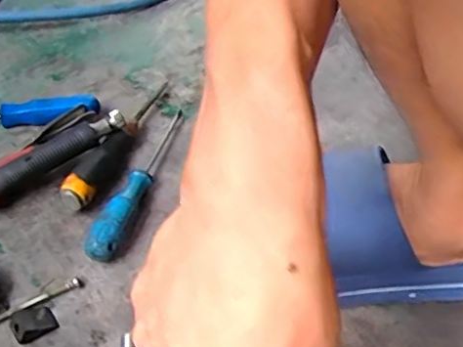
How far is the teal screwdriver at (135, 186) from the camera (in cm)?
53.0
